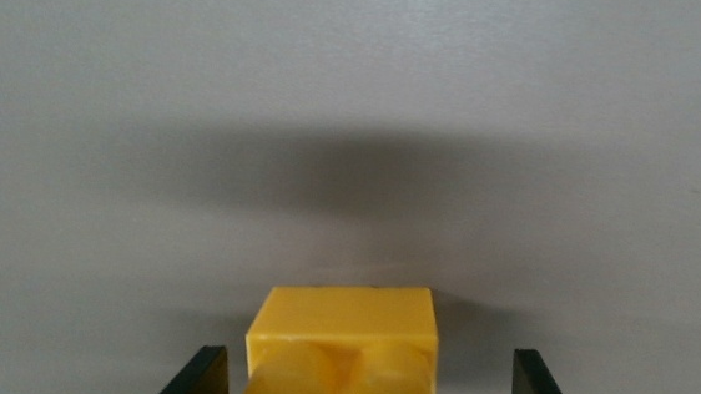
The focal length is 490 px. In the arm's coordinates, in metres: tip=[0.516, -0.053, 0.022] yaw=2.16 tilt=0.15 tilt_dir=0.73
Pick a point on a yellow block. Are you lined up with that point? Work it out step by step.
Yellow block: pixel (351, 352)
Where the gripper would land: (372, 358)
Error right in the picture ≈ -0.007 m
Error up in the picture ≈ 0.008 m
Picture right, in the arm's axes = (cos(yaw), sin(yaw)) = (cos(2.16), sin(2.16)) = (-0.556, 0.831)
Picture up, in the arm's axes = (-sin(yaw), cos(yaw)) = (-0.831, -0.556)
Move = error right × picture right + error up × picture up = -0.007 × (-0.556, 0.831) + 0.008 × (-0.831, -0.556) = (-0.003, -0.010) m
Goal = tip + move = (0.516, -0.053) + (-0.003, -0.010) = (0.513, -0.063) m
Length of the move = √((-0.003)² + (-0.010)²) = 0.010 m
Lined up (within 0.02 m)? 0.010 < 0.02, so yes
